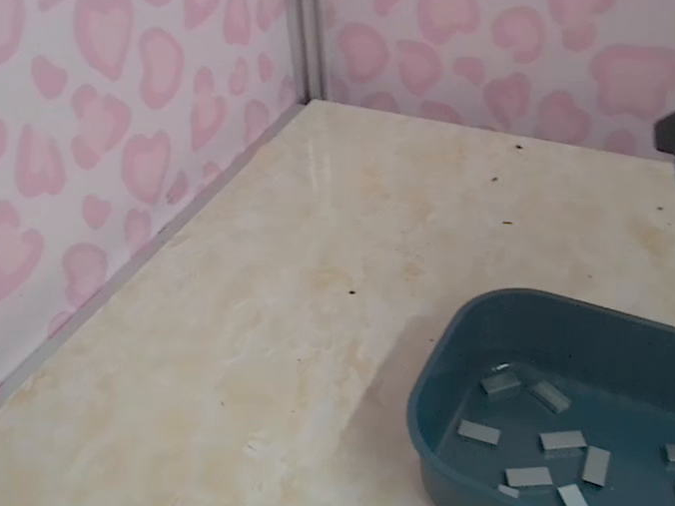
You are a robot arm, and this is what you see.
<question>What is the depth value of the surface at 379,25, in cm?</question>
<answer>84.5 cm</answer>
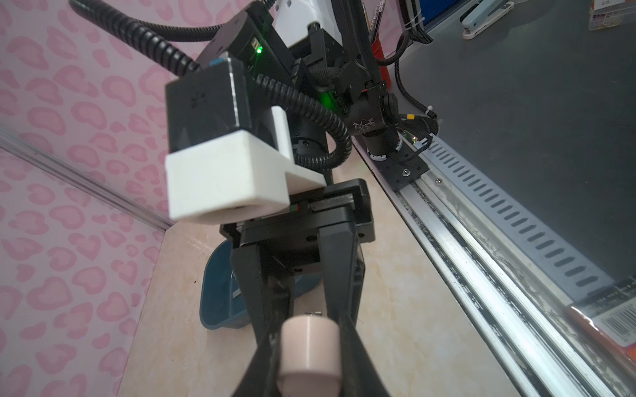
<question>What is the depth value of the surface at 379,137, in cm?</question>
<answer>40.1 cm</answer>
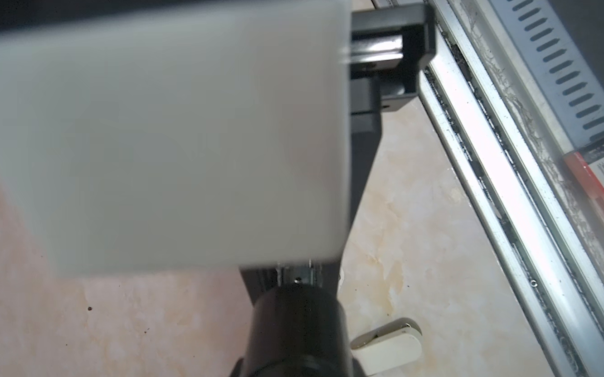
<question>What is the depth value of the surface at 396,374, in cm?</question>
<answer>28.6 cm</answer>
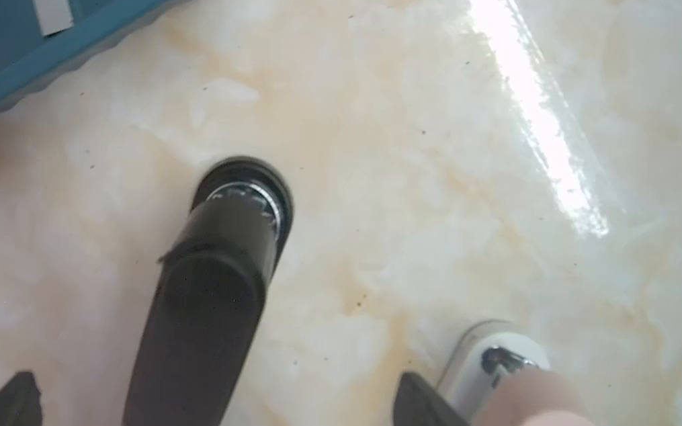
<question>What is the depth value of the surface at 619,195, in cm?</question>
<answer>18.2 cm</answer>
